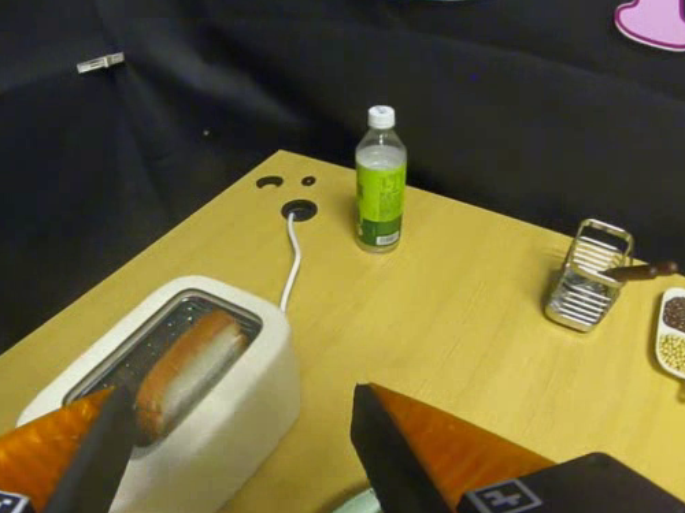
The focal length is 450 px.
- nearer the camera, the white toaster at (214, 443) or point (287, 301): The white toaster at (214, 443)
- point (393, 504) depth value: 10.8 centimetres
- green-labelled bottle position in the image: (380, 179)
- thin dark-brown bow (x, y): Thin dark-brown bow not visible
